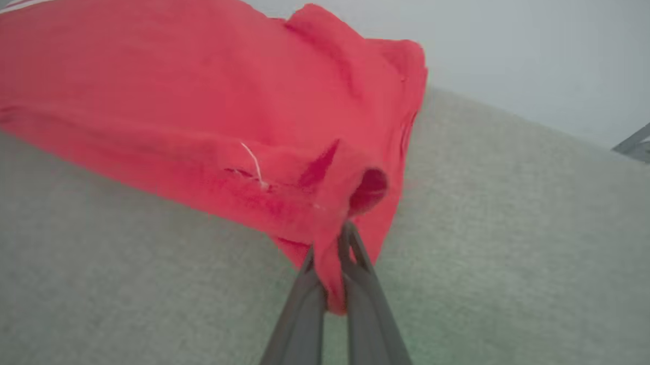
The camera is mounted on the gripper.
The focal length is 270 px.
distance camera pixel 468,32
In millimetres, please. Tell me briefly.
Answer:
The photo places pixel 468,32 at a depth of 303 mm.
distance camera pixel 591,115
In millimetres, please. Tell me briefly.
Answer:
The photo places pixel 591,115 at a depth of 333 mm.
distance camera pixel 391,30
In millimetres, please. Tell me briefly.
Answer:
The photo places pixel 391,30 at a depth of 328 mm.
distance camera pixel 544,295
In millimetres, please. Tell me briefly.
Answer:
The photo places pixel 544,295 at a depth of 184 mm.
